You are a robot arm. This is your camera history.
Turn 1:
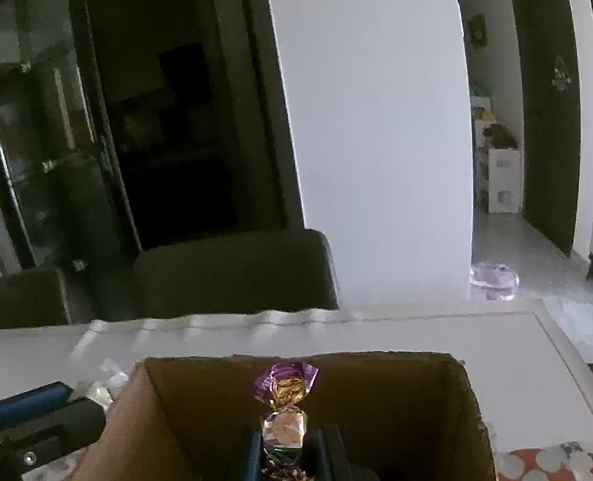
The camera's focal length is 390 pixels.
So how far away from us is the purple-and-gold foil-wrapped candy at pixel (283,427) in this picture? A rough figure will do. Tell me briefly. Maybe 11cm.
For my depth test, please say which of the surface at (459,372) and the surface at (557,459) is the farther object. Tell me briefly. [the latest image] The surface at (557,459) is further.
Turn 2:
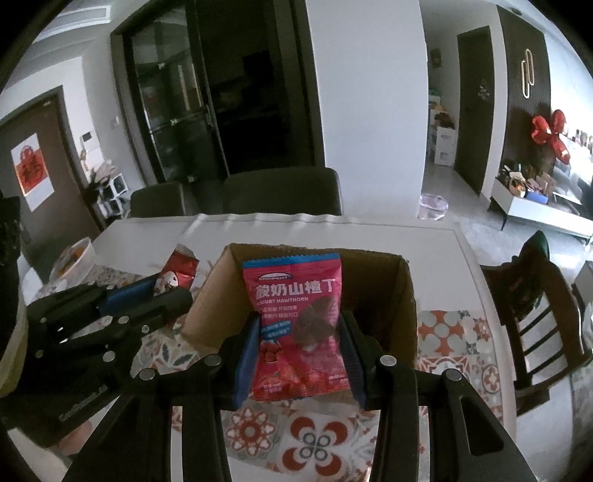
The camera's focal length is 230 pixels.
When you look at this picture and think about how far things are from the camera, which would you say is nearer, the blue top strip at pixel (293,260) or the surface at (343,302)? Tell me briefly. The closer one is the blue top strip at pixel (293,260).
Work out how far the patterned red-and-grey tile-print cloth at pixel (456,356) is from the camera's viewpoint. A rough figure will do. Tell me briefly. Its depth is about 28cm.
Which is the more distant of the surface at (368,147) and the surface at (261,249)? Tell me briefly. I think the surface at (368,147).
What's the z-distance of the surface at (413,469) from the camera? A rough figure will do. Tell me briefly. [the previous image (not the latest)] Around 27cm.
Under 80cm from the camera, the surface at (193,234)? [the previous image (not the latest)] nope
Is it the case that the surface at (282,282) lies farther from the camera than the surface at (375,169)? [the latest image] nope
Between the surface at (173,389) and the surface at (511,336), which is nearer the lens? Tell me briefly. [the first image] The surface at (173,389) is closest.
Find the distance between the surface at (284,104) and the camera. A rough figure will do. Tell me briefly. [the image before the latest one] About 123cm.
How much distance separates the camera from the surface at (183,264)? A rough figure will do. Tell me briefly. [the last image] I'd say 13cm.
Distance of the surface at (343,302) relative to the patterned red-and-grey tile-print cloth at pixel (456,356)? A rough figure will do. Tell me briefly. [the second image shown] Estimated: 21cm.
